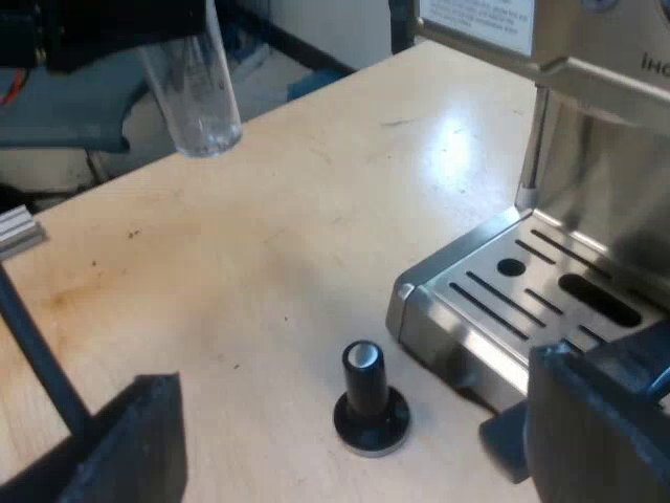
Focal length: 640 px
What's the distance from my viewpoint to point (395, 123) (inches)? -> Depth: 27.3 in.
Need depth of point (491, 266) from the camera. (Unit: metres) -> The depth is 0.435 m.
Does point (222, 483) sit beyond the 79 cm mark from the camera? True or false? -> false
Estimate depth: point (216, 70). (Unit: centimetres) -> That's 34.6 cm.
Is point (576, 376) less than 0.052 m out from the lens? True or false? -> false
